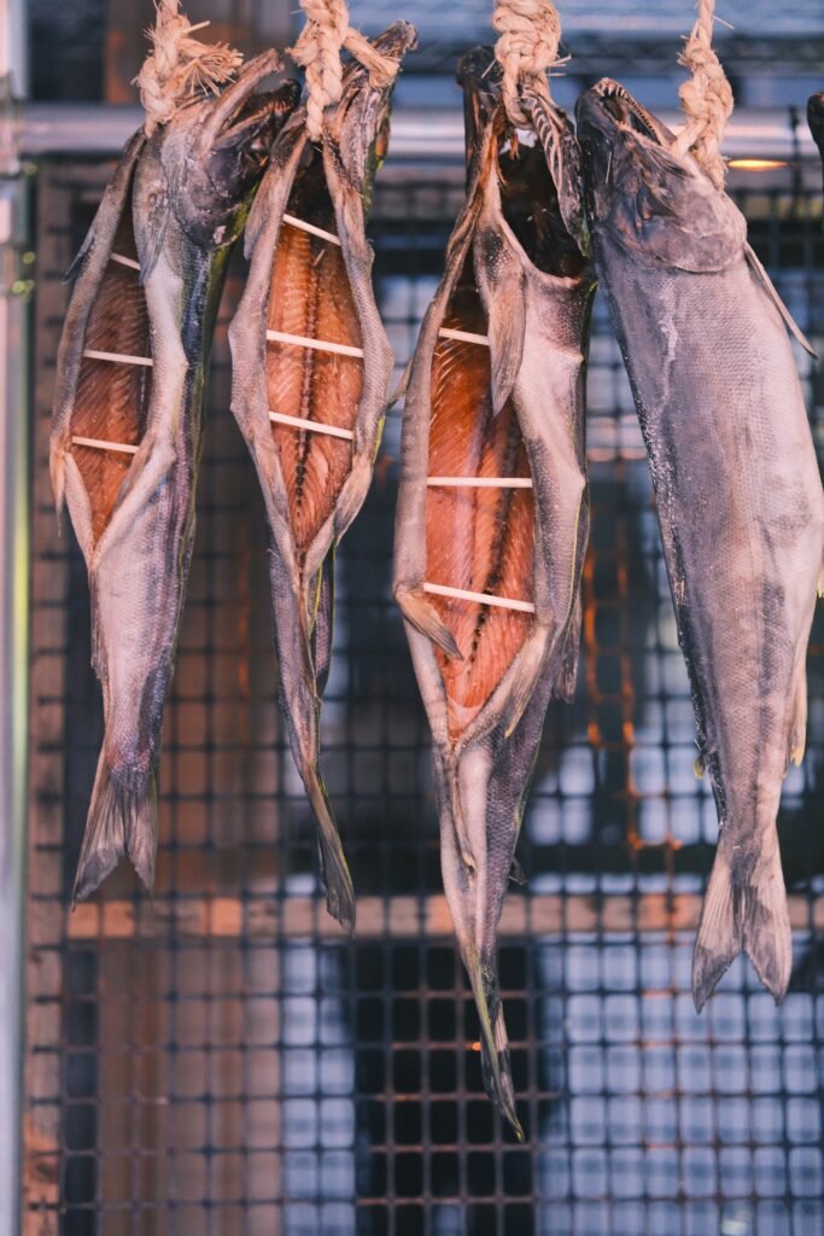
Query: Is the wooden skewer seen at (479, 598) less than 2.1m out from the lens? (yes/no)
Result: yes
Query: Need depth of the split open fish seen at (498, 508) from the camera. Measure in metres. A rough figure will do.
Result: ~1.5m
Query: Camera-to-pixel (691, 375) range in metres? A rough figure will do.
Result: ~1.4m
Query: what is distance of pixel (746, 594) to the camera
Measure in metres. A rough figure will do.
Result: ~1.4m
